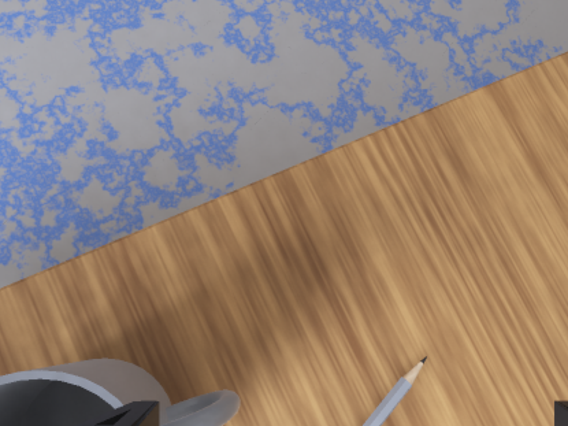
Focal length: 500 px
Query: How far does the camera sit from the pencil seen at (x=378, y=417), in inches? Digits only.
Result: 11.8
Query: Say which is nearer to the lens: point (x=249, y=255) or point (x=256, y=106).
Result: point (x=249, y=255)
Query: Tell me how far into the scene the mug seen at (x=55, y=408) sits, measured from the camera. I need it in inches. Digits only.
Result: 11.1
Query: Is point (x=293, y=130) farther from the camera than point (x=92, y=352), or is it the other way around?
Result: point (x=293, y=130)
